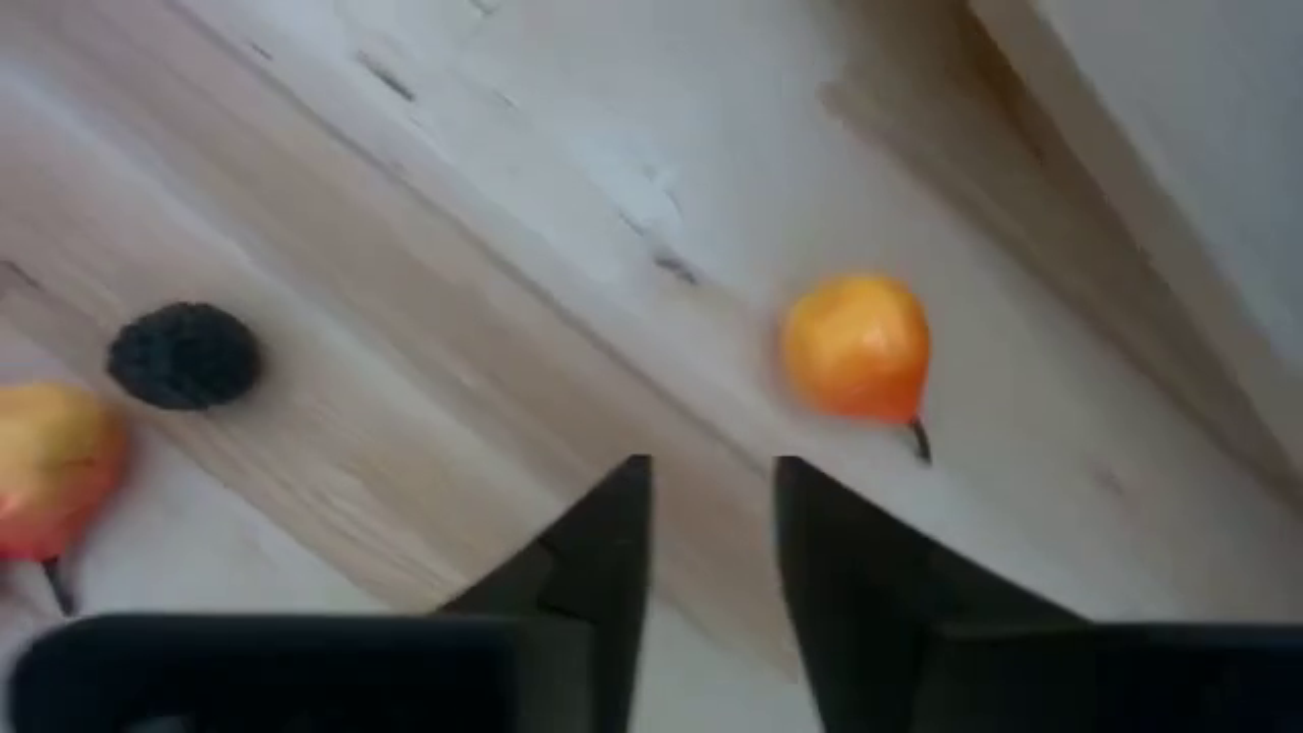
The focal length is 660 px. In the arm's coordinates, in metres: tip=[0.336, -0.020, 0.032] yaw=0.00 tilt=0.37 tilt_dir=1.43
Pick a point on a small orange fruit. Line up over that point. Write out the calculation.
Small orange fruit: pixel (860, 349)
Going straight down, the gripper lands at: (686, 448)
Error right in the picture: about 0.031 m
Error up in the picture: about 0.022 m
Picture right, in the arm's axes = (cos(yaw), sin(yaw)) = (cos(0.00), sin(0.00)) = (1.000, 0.000)
Picture up, in the arm's axes = (-sin(yaw), cos(yaw)) = (0.000, 1.000)
Move = error right * picture right + error up * picture up = 0.031 * (1.000, 0.000) + 0.022 * (0.000, 1.000) = (0.031, 0.022) m
Goal = tip + move = (0.336, -0.020) + (0.031, 0.022) = (0.367, 0.002) m
Length of the move = sqrt(0.031^2 + 0.022^2) = 0.038 m
Lined up already (within 0.02 m)? 0.038 >= 0.02, so no
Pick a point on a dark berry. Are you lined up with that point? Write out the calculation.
Dark berry: pixel (184, 351)
Going straight down, the gripper lands at: (686, 448)
Error right in the picture: about -0.102 m
Error up in the picture: about 0.021 m
Picture right, in the arm's axes = (cos(yaw), sin(yaw)) = (cos(0.00), sin(0.00)) = (1.000, 0.000)
Picture up, in the arm's axes = (-sin(yaw), cos(yaw)) = (0.000, 1.000)
Move = error right * picture right + error up * picture up = -0.102 * (1.000, 0.000) + 0.021 * (0.000, 1.000) = (-0.102, 0.021) m
Goal = tip + move = (0.336, -0.020) + (-0.102, 0.021) = (0.234, 0.001) m
Length of the move = sqrt((-0.102)^2 + 0.021^2) = 0.104 m
Lined up (within 0.02 m)? 0.104 >= 0.02, so no
